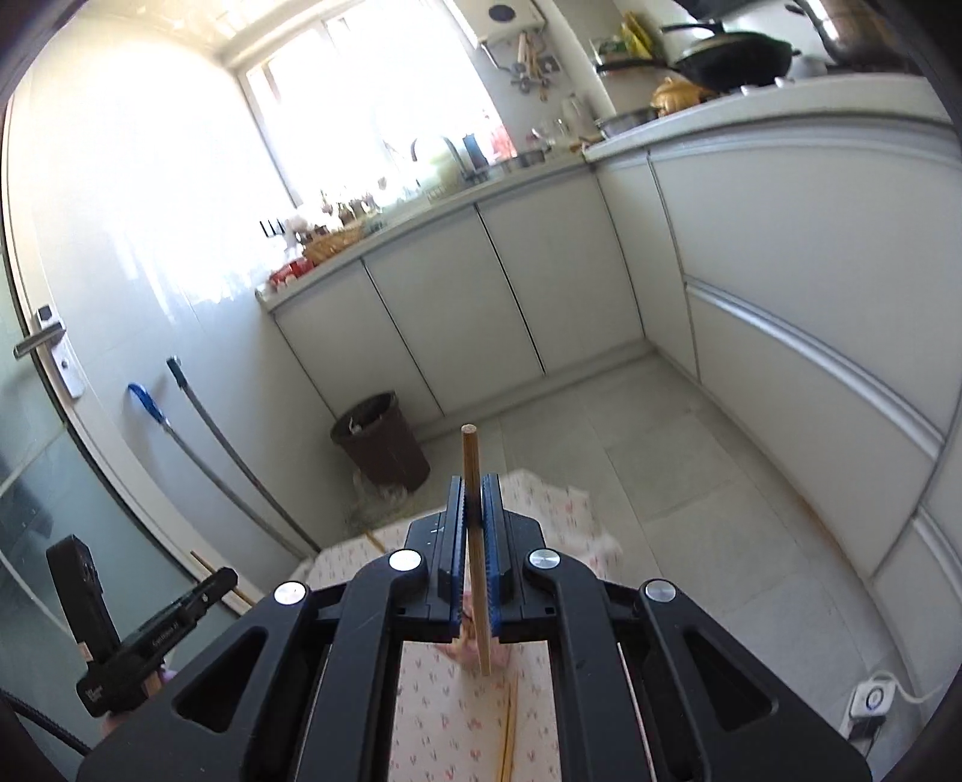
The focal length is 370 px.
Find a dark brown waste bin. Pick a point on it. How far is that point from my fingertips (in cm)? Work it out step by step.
Where the fingertips would meet: pixel (477, 500), depth ≈ 12.9 cm
Dark brown waste bin: pixel (372, 432), depth ≈ 108.4 cm
Ahead = object depth − fingertip depth = 108.4 − 12.9 = 95.5 cm
Right of the fingertips ≈ -30.8 cm
Down from the fingertips ≈ 6.9 cm
Straight-line distance = √(ahead² + right² + down²) = √(95.5² + (-30.8)² + 6.9²) = 100.6 cm
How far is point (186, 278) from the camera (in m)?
0.79
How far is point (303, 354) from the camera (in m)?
1.26
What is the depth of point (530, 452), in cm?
116.7
